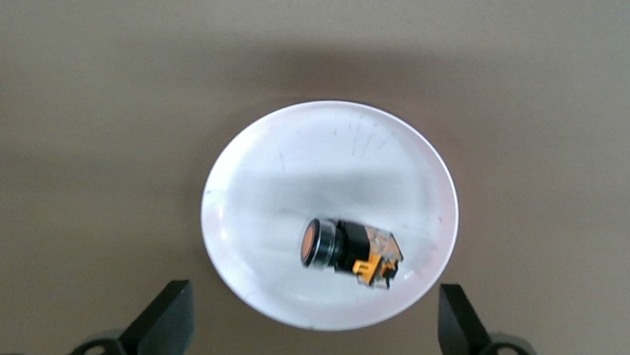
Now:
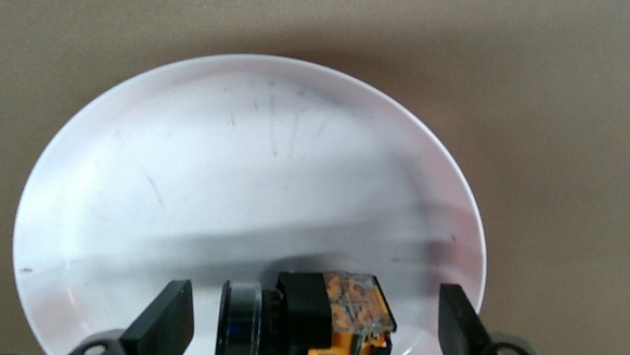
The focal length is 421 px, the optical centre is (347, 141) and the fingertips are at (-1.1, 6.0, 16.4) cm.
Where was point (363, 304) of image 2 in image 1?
[386, 244]
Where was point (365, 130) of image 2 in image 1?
[405, 152]
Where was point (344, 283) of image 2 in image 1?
[375, 233]
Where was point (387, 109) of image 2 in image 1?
[421, 143]
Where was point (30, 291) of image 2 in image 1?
[207, 204]
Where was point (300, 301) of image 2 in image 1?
[354, 236]
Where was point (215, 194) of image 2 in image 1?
[314, 169]
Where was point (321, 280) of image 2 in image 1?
[363, 229]
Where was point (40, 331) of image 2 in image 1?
[205, 228]
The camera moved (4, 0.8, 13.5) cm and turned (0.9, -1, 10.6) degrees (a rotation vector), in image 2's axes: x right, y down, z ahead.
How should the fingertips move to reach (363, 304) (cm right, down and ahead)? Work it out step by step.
Same point in image 1: (386, 244)
Lens distortion: small
With the camera's turn undone = (386, 244) rotated by (-0.9, 1, -10.6) degrees = (413, 242)
Shift in y = 242 - 304 = -62 px
Pixels from centre = 242 - 141 = 101 px
Depth = (focal length * move down - pixels from centre * move ahead) / shift = (421 * 0.8 - 101 * 13.5) / (-62) = (336.8 - 1363.5) / (-62) = -1026.7 / (-62) = 16.6 cm
Right of the camera = (x - centre x) * depth / focal length = (363 - 347) * 16.6 / 421 = 0.6 cm
Down from the camera = (y - centre y) * depth / focal length = (304 - 141) * 16.6 / 421 = 6.4 cm
From the fingertips = (right, down, depth) - fingertips = (0.6, 6.4, 16.6) - (-1.1, 6.0, 16.4) = (1.7, 0.4, 0.2) cm
Between the fingers? yes
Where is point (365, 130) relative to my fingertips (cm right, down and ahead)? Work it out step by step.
Same point in image 1: (405, 152)
Lens distortion: small
With the camera's turn undone = (405, 152) rotated by (-0.9, 1, -10.6) degrees = (414, 147)
Shift in x = 414 - 365 = 49 px
Pixels from centre = 414 - 347 = 67 px
Depth = (focal length * move right - pixels from centre * move ahead) / shift = (421 * 4 - 67 * 13.5) / 49 = (1684 - 904.5) / 49 = 779.5 / 49 = 15.9 cm
Right of the camera = (x - centre x) * depth / focal length = (365 - 347) * 15.9 / 421 = 0.7 cm
Down from the camera = (y - centre y) * depth / focal length = (130 - 141) * 15.9 / 421 = -0.4 cm
From the fingertips = (right, down, depth) - fingertips = (0.7, -0.4, 15.9) - (-1.1, 6.0, 16.4) = (1.8, -6.4, -0.5) cm
Between the fingers? no
